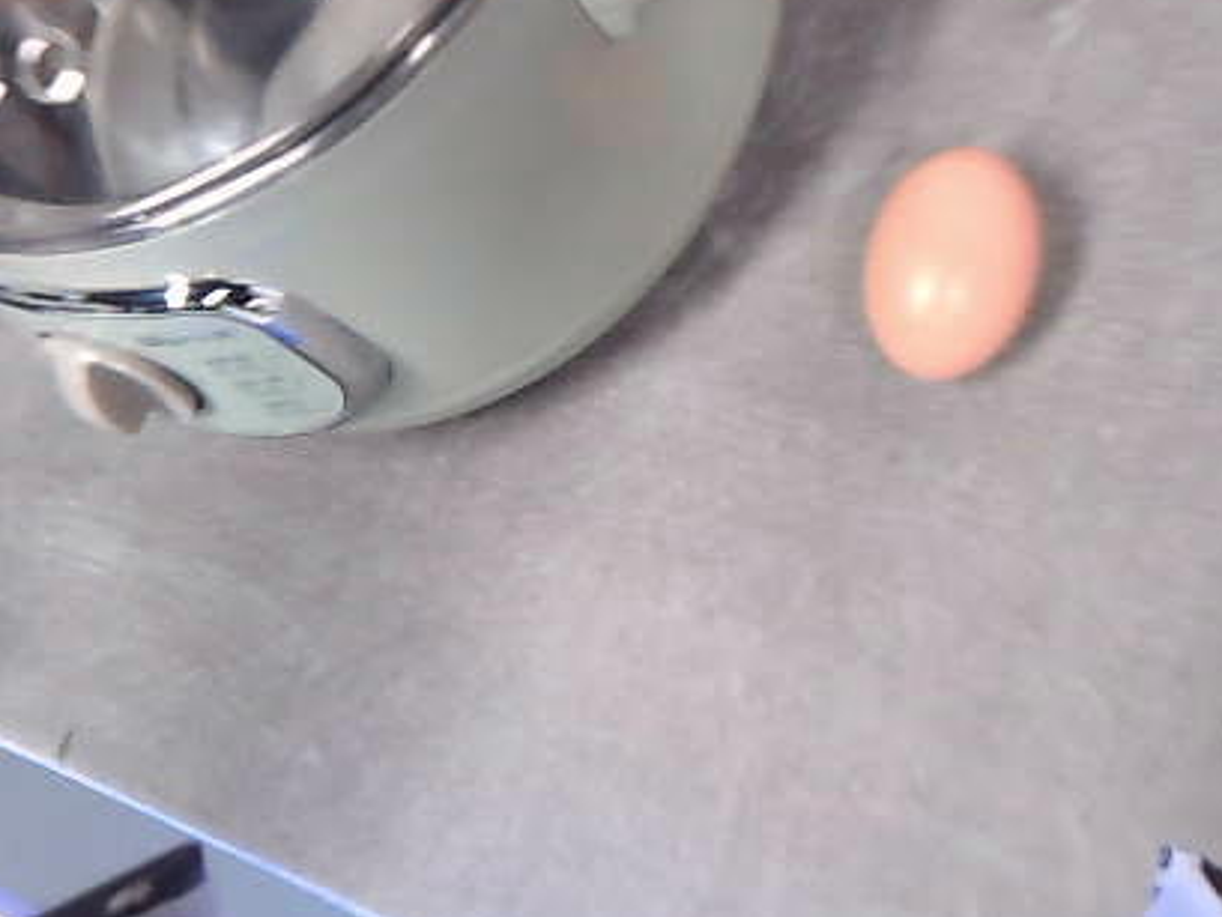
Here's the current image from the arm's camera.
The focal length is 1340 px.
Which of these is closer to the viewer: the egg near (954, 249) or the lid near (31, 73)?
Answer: The egg
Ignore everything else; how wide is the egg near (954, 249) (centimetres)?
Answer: 4.4 cm
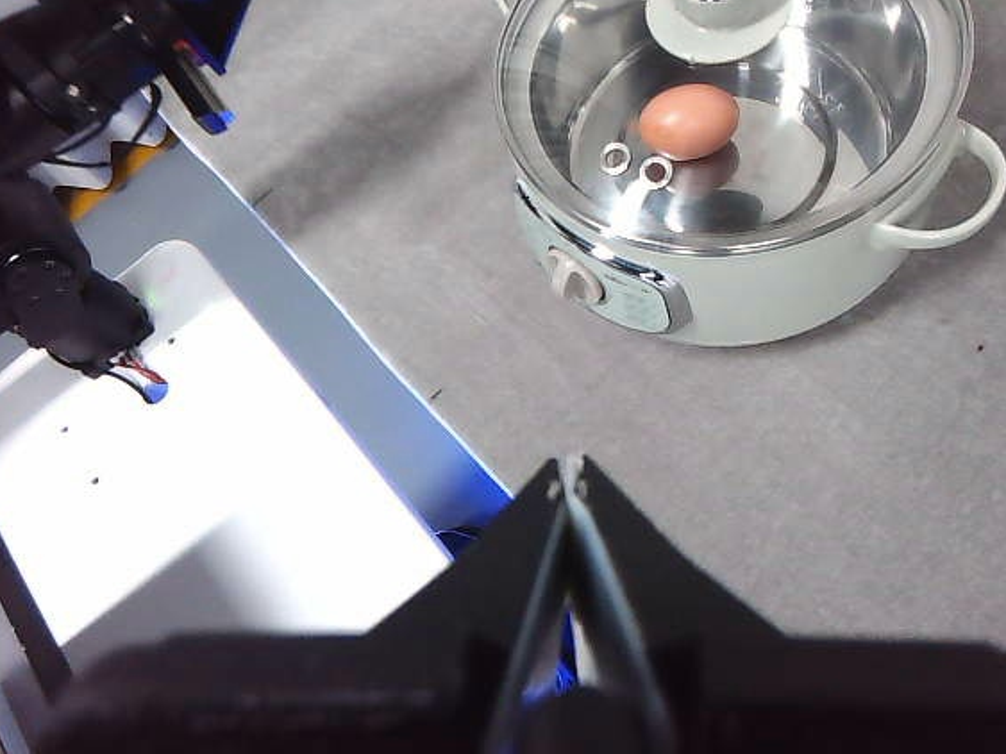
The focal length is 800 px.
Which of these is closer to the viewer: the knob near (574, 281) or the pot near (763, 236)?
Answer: The pot
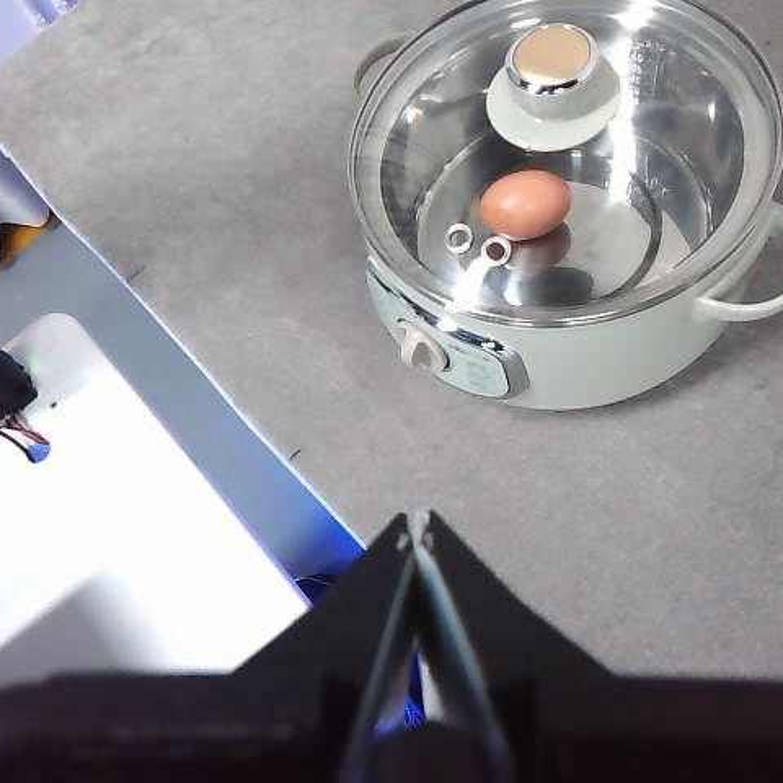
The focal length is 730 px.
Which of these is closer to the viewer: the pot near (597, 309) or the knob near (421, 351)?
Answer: The pot
